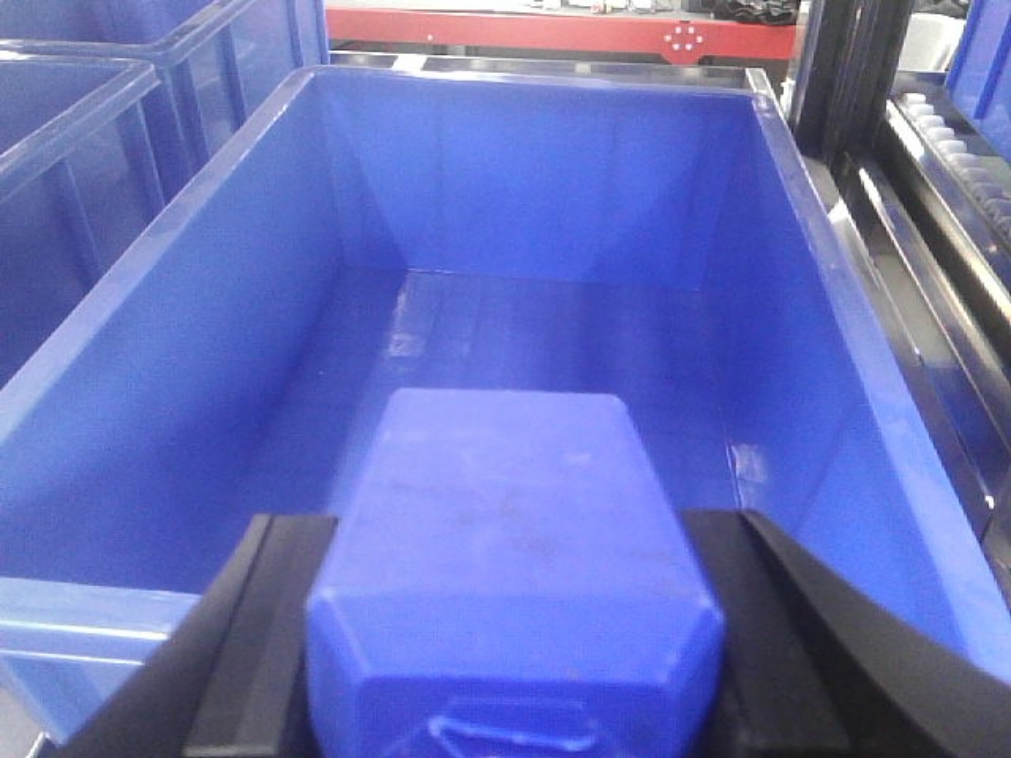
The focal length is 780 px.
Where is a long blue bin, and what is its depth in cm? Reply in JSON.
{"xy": [398, 229], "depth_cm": 66.3}
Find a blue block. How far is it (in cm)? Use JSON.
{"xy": [511, 604], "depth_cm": 7.1}
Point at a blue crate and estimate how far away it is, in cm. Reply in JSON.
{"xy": [977, 82], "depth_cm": 92.3}
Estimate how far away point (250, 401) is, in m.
0.50
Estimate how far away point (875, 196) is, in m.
0.77
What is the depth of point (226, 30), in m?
0.73
